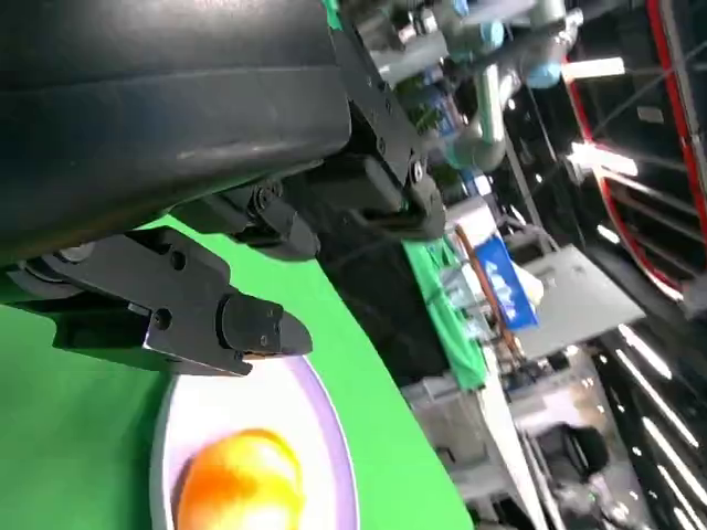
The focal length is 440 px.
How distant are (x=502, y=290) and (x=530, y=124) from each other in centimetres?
557.3

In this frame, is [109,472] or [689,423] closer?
[109,472]

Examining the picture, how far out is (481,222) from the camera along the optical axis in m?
2.170

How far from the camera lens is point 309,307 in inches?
19.44

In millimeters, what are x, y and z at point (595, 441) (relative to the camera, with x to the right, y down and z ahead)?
(1636, 1214, 2982)

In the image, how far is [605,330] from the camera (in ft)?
4.136

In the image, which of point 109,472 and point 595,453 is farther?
point 595,453

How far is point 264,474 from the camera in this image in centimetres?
21.9

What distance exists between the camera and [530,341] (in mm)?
1359

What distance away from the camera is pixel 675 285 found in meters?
4.981

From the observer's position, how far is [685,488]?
15.155 feet

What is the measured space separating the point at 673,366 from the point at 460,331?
5.213 m

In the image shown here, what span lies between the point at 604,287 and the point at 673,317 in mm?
4479

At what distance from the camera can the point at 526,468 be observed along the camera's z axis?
1.436m

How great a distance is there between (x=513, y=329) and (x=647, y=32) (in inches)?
177.54

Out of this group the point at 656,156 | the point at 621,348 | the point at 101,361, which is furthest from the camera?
the point at 621,348

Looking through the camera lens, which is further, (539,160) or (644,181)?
(539,160)

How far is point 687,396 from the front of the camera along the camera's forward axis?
15.822ft

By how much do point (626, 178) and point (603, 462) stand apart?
3.750m

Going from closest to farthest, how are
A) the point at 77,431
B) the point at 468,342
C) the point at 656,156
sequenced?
the point at 77,431 < the point at 468,342 < the point at 656,156

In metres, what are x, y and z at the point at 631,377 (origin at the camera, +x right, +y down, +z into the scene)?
(3.317, 1.356, 5.261)

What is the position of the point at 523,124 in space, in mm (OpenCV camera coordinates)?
(2223, -1947, 5893)

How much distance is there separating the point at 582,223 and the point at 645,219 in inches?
32.63
